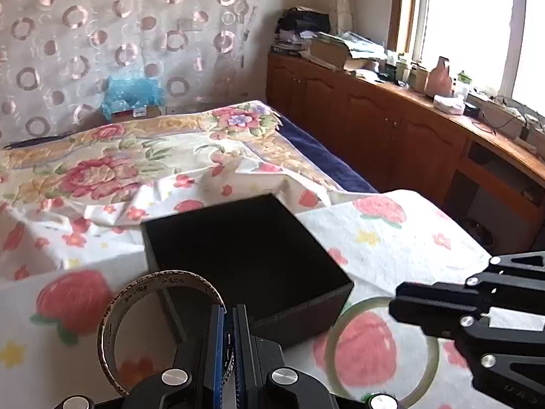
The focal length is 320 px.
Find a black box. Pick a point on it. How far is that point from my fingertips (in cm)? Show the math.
Where the fingertips would meet: at (227, 318), depth: about 13.1 cm
Black box: at (250, 249), depth: about 31.3 cm
Forward = object depth - fingertip depth = 31.3 - 13.1 = 18.2 cm
Right of the fingertips: about 2.2 cm
Down from the fingertips: about -2.1 cm
Distance = sqrt(forward^2 + right^2 + down^2) = sqrt(18.2^2 + 2.2^2 + (-2.1)^2) = 18.5 cm
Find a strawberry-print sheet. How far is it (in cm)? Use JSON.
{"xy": [32, 241], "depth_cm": 55.8}
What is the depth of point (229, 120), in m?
1.332
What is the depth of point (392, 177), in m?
1.429
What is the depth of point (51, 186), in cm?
93.5
